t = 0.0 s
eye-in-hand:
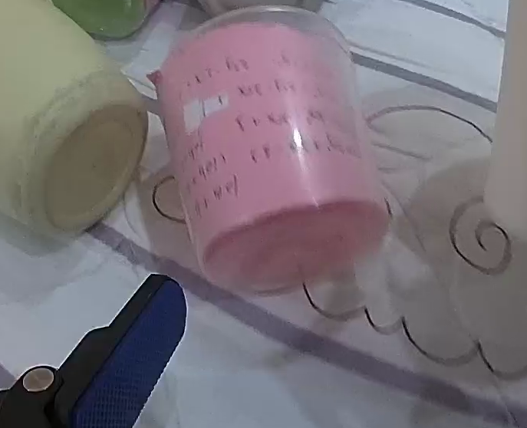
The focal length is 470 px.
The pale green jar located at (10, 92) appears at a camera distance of 126 mm.
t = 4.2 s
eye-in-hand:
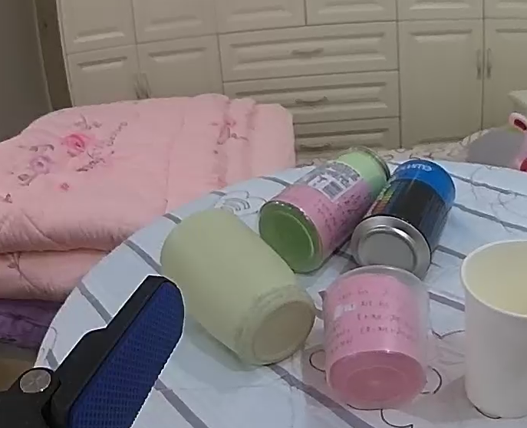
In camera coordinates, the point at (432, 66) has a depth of 1910 mm.
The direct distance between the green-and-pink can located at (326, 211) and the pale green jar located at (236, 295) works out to 119 mm.
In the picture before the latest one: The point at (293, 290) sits 152 mm from the camera.
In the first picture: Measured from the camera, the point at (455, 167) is 171 mm away.
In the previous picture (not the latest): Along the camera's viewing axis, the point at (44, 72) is 129 mm out.
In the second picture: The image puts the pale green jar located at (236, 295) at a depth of 289 mm.
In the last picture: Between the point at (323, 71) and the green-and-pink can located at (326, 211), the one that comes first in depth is the green-and-pink can located at (326, 211).
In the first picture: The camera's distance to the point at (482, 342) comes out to 137 mm.
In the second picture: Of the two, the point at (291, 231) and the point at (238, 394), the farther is the point at (291, 231).
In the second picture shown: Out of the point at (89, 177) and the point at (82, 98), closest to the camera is the point at (89, 177).
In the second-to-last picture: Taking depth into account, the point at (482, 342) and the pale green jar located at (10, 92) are 165 mm apart.
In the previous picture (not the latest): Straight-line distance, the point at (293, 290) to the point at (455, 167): 79 mm.
